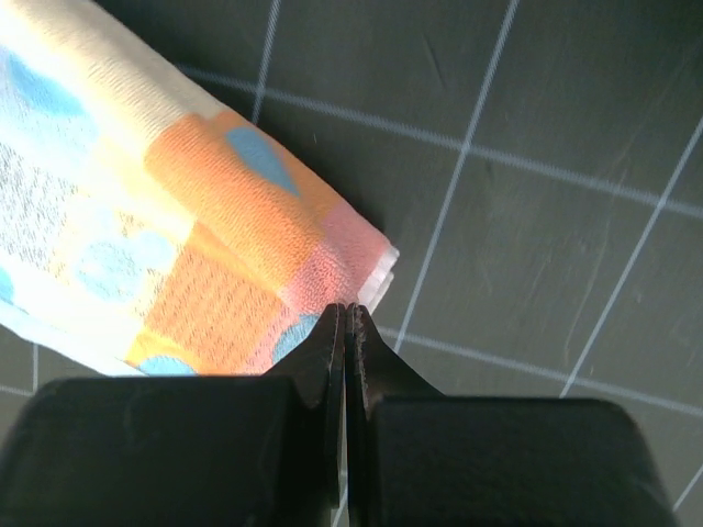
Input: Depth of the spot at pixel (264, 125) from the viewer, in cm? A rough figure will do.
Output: 21 cm
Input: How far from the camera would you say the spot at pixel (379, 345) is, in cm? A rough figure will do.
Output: 10 cm
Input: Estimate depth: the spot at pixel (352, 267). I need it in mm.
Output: 156 mm
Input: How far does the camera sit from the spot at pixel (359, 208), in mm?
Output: 225 mm
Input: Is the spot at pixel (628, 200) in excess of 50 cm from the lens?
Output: no
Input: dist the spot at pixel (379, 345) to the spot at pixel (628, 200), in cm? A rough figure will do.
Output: 18 cm
